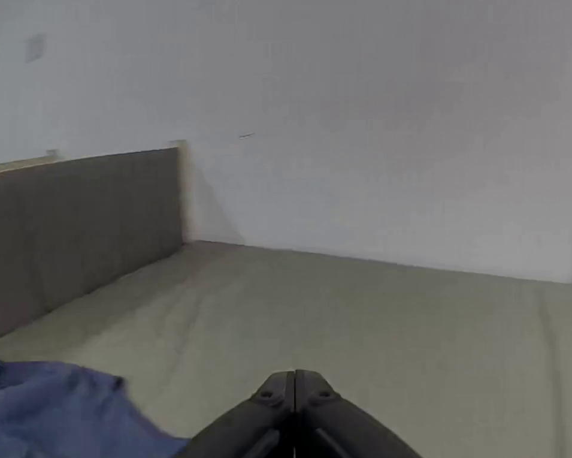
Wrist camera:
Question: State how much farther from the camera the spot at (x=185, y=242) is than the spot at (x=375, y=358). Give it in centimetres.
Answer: 66.7 centimetres

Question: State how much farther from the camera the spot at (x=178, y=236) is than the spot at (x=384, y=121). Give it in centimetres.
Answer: 23.6 centimetres

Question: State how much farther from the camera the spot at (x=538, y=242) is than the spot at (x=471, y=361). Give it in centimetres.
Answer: 31.7 centimetres

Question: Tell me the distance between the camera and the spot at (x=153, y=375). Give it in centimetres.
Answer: 53.7 centimetres

